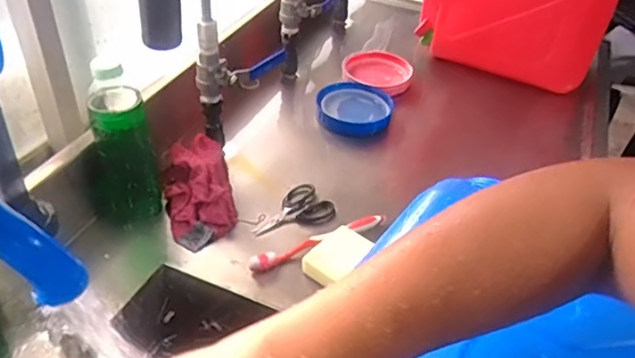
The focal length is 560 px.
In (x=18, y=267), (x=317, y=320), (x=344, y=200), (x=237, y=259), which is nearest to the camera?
(x=18, y=267)

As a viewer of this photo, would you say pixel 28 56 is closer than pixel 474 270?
No

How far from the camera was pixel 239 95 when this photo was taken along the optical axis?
981mm

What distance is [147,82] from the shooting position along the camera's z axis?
2.513 feet

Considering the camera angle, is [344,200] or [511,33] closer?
[344,200]

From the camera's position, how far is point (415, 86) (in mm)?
952

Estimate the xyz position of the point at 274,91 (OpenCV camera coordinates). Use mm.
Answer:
(-75, -154, 985)

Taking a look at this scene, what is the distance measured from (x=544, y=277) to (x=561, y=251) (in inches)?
0.63

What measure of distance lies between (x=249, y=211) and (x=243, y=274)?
0.109 metres

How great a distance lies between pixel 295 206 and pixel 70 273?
0.507 metres

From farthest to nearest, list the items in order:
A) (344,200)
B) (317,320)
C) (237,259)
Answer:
(344,200) > (237,259) > (317,320)

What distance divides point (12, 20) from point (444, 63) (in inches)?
27.56

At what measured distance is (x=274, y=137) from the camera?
847mm

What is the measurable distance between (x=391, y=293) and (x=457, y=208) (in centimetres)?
6.7

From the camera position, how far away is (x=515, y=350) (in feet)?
1.253

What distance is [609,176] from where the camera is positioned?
309mm

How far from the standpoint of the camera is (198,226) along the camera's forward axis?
2.254 ft

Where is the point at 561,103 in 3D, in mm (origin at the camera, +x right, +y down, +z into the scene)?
(421, -131, 962)

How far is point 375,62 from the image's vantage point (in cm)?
102.2

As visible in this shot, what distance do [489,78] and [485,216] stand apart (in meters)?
0.760

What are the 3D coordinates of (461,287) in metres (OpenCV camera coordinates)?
(0.075, 0.056, 0.294)

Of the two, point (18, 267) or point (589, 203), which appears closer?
point (18, 267)

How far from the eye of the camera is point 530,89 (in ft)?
3.243
